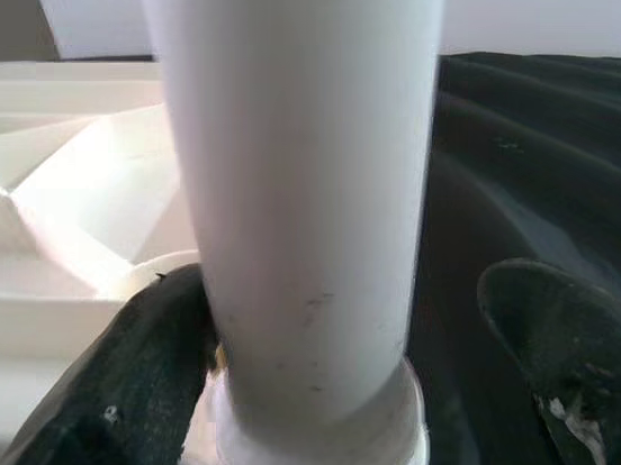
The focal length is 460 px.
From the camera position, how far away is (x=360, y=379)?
0.08m

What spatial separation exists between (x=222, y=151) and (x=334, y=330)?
32 mm

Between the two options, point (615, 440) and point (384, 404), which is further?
point (384, 404)

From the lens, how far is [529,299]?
0.263 ft

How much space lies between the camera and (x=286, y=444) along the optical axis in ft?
0.26

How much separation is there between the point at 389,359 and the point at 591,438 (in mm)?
32

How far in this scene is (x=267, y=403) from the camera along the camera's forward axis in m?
0.08

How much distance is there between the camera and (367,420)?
0.08 meters

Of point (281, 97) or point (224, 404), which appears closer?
point (281, 97)

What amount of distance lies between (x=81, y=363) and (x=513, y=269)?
0.08m

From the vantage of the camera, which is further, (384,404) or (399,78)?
(384,404)

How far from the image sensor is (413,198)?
0.07 meters

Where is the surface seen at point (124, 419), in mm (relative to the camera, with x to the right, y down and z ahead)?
(-25, 25, 61)

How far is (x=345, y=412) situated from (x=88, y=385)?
42 millimetres

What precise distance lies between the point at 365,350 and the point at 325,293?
1.6cm

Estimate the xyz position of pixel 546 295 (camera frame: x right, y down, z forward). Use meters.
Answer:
(0.041, 0.011, 0.077)

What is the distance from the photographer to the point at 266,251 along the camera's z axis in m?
0.06

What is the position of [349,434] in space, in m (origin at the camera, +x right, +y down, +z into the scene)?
(0.007, 0.037, 0.081)

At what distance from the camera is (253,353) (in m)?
0.07

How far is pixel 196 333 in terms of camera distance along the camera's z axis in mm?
74

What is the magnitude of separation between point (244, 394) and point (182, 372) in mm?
12
